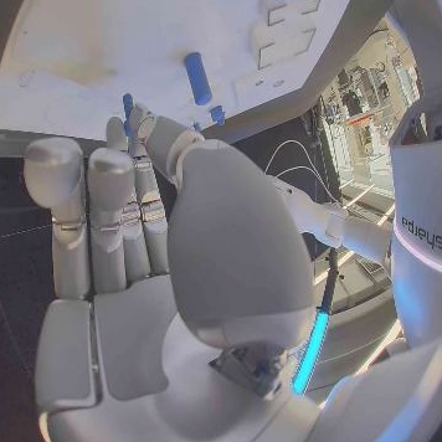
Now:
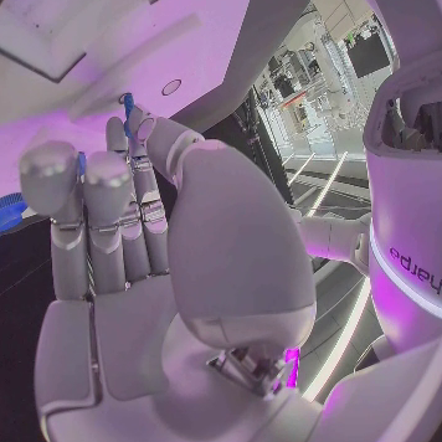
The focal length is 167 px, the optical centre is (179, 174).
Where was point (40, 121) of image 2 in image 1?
[222, 79]
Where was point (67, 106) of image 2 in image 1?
[236, 77]
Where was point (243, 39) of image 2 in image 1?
[318, 63]
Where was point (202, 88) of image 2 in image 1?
[289, 88]
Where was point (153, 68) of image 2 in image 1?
[274, 72]
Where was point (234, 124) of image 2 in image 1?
[300, 126]
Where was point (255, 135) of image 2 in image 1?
[317, 141]
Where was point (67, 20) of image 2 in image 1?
[271, 52]
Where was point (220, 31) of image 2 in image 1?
[306, 59]
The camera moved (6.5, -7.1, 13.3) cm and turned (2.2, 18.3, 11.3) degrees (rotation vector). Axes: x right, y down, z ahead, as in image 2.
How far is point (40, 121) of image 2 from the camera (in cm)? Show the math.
Same point in image 1: (222, 79)
Lens distortion: too large to triangulate
Depth by eye ≈ 9.0 cm
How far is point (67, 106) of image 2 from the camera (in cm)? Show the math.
Same point in image 1: (236, 77)
Lens distortion: too large to triangulate
Depth by eye ≈ 9.8 cm
